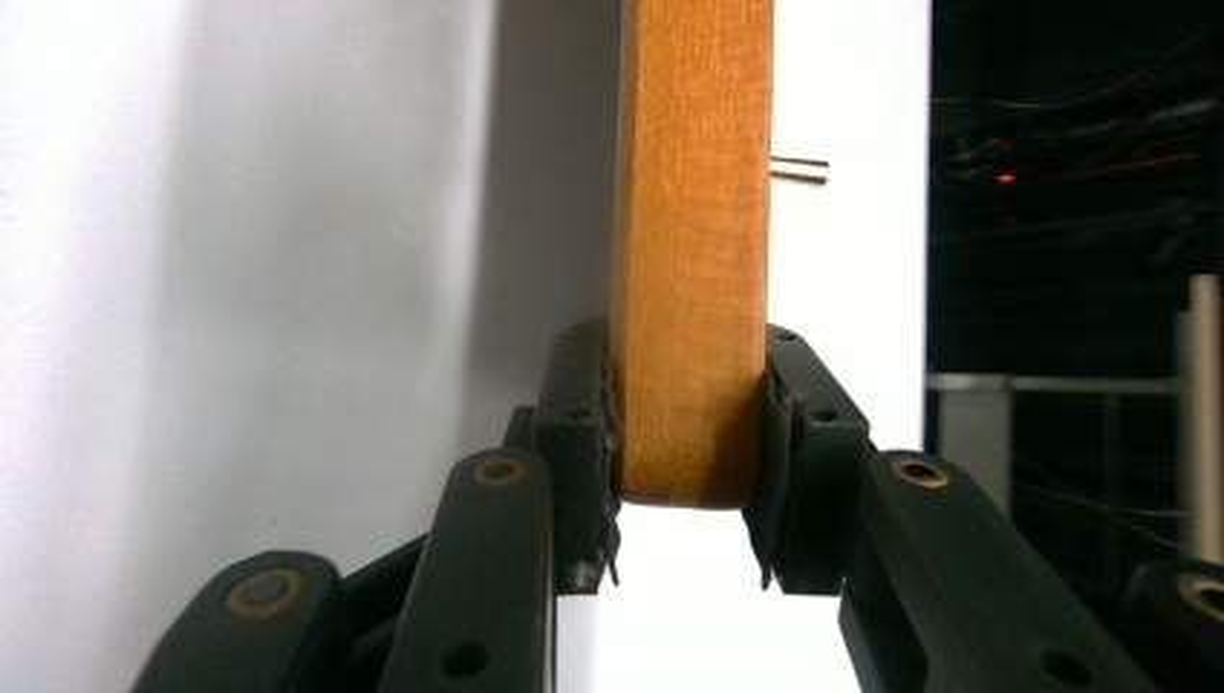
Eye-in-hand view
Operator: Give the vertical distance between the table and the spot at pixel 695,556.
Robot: About 0.0cm
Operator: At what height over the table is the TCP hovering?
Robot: About 6.7cm
